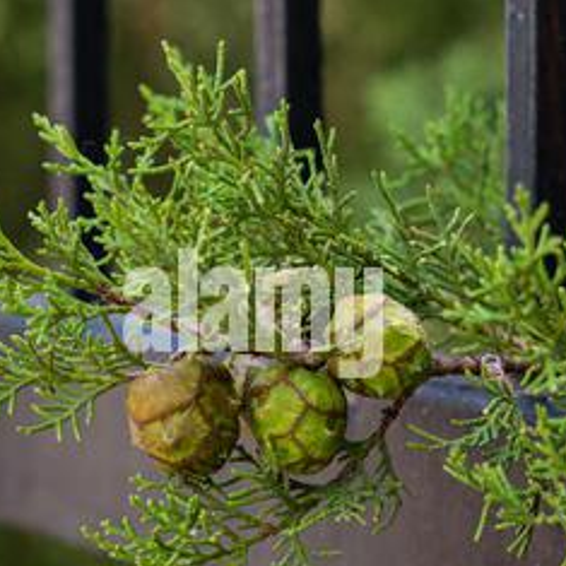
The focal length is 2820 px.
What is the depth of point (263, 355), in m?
0.692
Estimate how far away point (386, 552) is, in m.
0.849
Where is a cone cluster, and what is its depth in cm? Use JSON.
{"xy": [278, 396], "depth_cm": 68.3}
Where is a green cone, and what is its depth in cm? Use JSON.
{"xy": [184, 415], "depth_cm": 68.7}
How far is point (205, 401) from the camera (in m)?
0.689
